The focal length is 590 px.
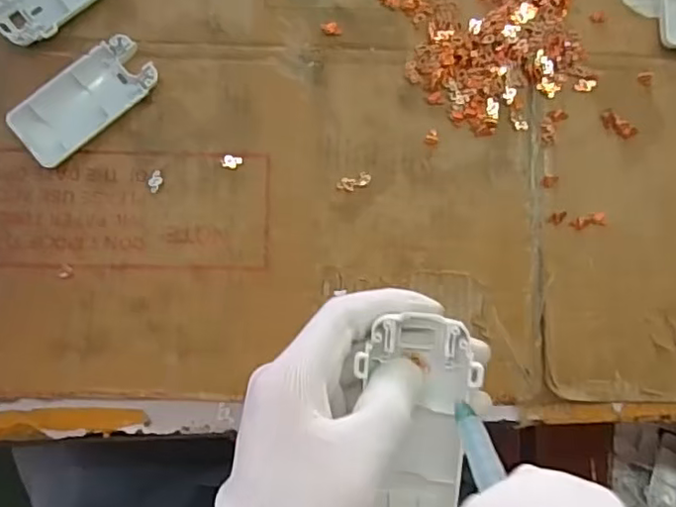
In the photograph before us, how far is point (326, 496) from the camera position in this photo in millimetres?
242

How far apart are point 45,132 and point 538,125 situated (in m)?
0.329

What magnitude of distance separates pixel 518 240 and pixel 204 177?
21.3 centimetres

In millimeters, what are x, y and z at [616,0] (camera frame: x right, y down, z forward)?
(198, -181, 423)

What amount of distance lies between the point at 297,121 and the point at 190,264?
12.0cm

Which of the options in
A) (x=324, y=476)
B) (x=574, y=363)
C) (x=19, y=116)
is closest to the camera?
(x=324, y=476)

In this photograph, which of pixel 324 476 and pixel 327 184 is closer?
pixel 324 476

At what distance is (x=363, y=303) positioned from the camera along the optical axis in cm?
26.3

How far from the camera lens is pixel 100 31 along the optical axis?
385 mm

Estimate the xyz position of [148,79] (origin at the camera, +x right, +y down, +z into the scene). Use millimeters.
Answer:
(-125, -114, 377)

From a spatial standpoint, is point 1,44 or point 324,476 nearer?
point 324,476

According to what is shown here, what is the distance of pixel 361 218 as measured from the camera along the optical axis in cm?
39.9

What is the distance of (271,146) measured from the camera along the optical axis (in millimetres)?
394

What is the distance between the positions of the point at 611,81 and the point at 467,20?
0.107 metres

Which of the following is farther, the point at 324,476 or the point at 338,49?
the point at 338,49

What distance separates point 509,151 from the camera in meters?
0.406

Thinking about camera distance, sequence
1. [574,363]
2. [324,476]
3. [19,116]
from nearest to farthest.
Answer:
[324,476] → [19,116] → [574,363]

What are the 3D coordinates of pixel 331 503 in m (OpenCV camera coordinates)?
(-0.003, 0.097, 0.242)

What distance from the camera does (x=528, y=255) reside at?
0.403 m

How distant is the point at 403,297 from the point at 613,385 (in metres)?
0.213

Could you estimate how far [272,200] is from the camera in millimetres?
393

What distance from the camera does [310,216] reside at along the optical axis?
396 millimetres

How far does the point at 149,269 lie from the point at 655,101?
0.363 m
